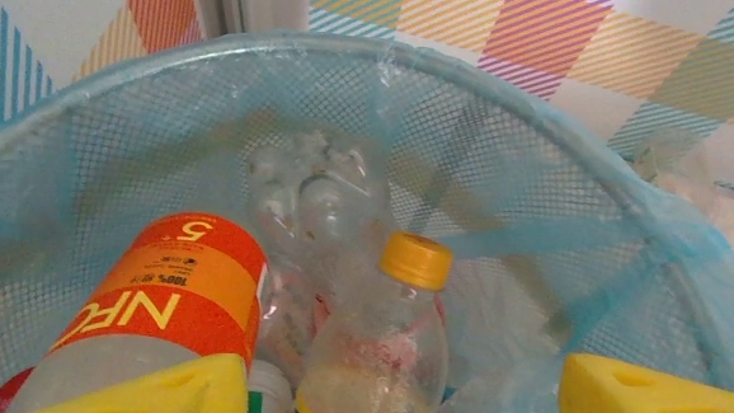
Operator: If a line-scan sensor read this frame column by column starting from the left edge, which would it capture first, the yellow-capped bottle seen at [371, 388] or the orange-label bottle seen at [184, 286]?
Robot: the orange-label bottle
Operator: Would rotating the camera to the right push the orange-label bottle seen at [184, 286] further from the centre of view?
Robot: yes
